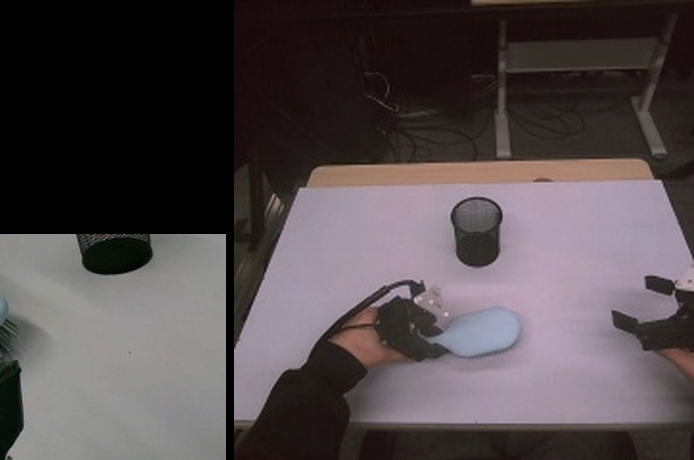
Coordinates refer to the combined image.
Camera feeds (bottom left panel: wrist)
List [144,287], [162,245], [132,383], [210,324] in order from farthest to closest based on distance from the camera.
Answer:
[162,245]
[144,287]
[210,324]
[132,383]

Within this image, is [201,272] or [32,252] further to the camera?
[32,252]

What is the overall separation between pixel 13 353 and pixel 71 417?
0.091 metres

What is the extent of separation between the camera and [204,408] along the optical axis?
0.186 meters

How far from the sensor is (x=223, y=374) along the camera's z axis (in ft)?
0.662

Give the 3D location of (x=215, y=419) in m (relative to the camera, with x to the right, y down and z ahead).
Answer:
(0.063, 0.044, 0.179)

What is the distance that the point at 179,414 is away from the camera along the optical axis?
0.186 meters

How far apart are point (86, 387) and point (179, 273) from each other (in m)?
0.164

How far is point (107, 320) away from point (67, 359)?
0.175 ft

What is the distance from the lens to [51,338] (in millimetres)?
265

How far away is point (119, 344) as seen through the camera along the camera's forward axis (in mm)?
245

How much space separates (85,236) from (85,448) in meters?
0.217

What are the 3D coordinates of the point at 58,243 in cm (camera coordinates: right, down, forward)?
(-7.2, -14.1, 41.4)

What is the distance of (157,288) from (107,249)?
0.224 ft

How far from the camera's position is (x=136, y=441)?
0.587 feet

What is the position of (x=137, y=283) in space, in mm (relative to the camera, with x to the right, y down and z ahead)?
(26, -65, 306)

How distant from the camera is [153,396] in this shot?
20.0cm

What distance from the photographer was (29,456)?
18.6 centimetres

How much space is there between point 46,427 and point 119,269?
19.2 centimetres

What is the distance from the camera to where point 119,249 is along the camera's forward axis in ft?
1.031

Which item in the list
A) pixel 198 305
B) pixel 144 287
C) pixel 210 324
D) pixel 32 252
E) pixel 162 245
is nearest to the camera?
pixel 210 324

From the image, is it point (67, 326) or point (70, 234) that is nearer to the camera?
point (67, 326)

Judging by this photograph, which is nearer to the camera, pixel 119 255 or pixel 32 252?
pixel 119 255
